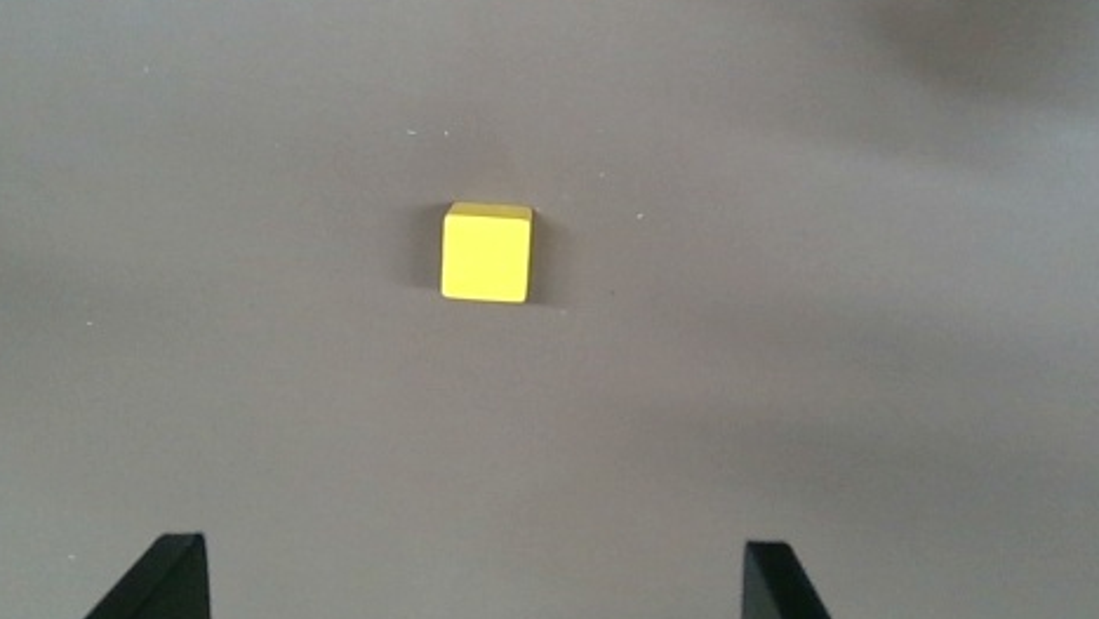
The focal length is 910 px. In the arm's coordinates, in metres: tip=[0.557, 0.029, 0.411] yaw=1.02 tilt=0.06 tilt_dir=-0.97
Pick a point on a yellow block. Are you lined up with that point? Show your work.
Yellow block: pixel (488, 238)
Going straight down, the gripper lands at: (534, 229)
Offset right in the image ≈ -0.027 m
Offset up in the image ≈ -0.005 m
Image right, in the arm's axes = (cos(yaw), sin(yaw)) = (cos(1.02), sin(1.02)) = (0.523, 0.852)
Image up, in the arm's axes = (-sin(yaw), cos(yaw)) = (-0.852, 0.523)
Move = offset right × image right + offset up × image up = -0.027 × (0.523, 0.852) + (-0.005) × (-0.852, 0.523) = (-0.010, -0.026) m
New position = tip + move = (0.557, 0.029) + (-0.010, -0.026) = (0.547, 0.003) m
Distance to move = √((-0.010)² + (-0.026)²) = 0.028 m
Lined up (within 0.02 m)? 0.028 ≥ 0.02, so no
